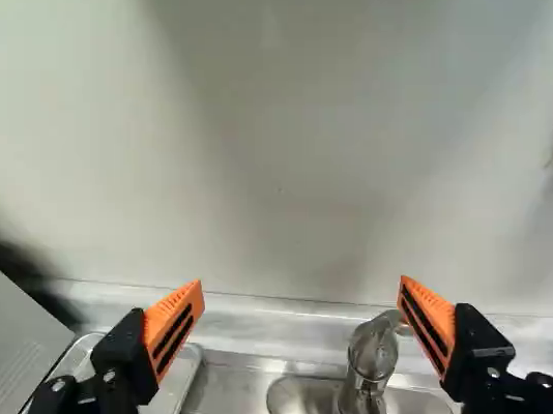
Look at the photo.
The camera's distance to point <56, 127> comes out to 0.28 m.
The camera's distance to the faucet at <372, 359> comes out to 0.22 m.
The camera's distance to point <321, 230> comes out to 0.29 m.
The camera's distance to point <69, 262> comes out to 0.43 m.
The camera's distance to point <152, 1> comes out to 0.20 m.
